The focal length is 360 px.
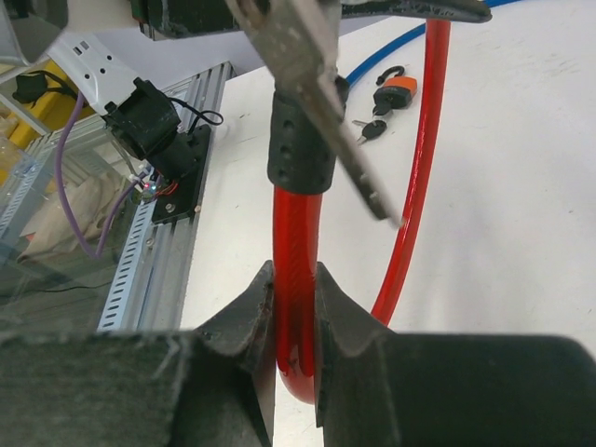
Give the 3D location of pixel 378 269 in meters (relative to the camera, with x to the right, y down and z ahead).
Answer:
(0.076, 0.042, 0.349)

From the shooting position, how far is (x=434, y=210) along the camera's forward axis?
0.364 meters

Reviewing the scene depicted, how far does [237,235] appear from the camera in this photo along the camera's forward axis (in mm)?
445

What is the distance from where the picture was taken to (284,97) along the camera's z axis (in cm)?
8.3

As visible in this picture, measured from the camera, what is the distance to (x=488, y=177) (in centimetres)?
36.3

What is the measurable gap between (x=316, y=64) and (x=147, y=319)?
41.7 cm

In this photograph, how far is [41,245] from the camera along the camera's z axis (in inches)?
30.22

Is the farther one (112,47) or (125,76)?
(112,47)

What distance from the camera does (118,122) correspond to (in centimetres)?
44.4

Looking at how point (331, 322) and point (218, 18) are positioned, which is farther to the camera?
point (218, 18)

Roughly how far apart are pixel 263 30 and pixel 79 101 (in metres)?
0.475

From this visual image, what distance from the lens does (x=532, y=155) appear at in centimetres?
35.9

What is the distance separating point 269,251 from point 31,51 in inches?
12.92

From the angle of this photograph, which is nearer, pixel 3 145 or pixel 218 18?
pixel 218 18

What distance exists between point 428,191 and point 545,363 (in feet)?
1.207

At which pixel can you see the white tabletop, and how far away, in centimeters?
(521, 186), 34.3 centimeters

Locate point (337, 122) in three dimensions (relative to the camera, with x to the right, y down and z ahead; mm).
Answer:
(9, -23, 82)

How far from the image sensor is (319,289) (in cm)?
11.0
